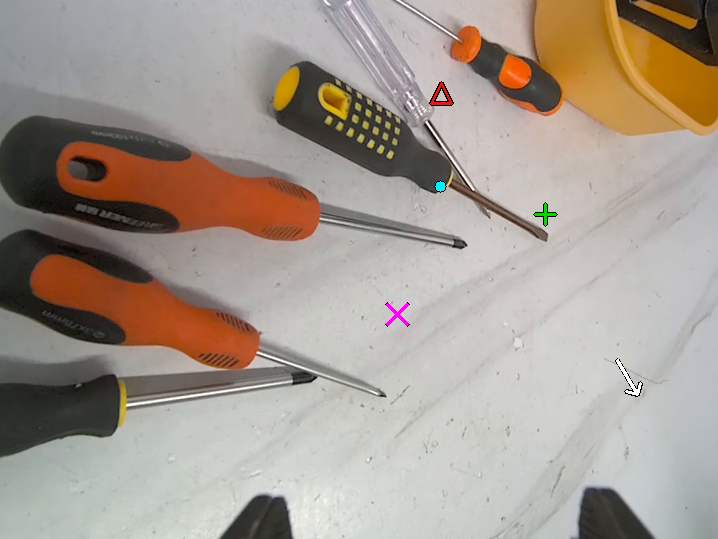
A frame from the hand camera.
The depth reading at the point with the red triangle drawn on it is 27.2 centimeters.
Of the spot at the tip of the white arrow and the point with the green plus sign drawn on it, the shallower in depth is the point with the green plus sign drawn on it.
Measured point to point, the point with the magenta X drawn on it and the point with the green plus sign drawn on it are 13.5 centimeters apart.
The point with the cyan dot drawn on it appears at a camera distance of 25.3 centimeters.
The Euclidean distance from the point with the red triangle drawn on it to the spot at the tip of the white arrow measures 28.0 centimeters.
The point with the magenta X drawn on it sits 25.8 centimeters from the camera.
